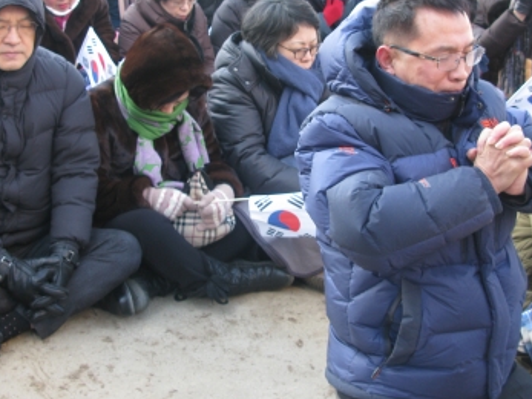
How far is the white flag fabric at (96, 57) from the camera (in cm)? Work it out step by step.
Endpoints: (88, 27), (113, 76)
Actual span ≈ 30.6 cm
Span in the image = √((113 − 88)² + (76 − 27)²) = 55 px
Focal length ≈ 800 px
Depth = focal length × actual span ÷ span in the image = 800 × 30.6 ÷ 55 = 445.1 cm
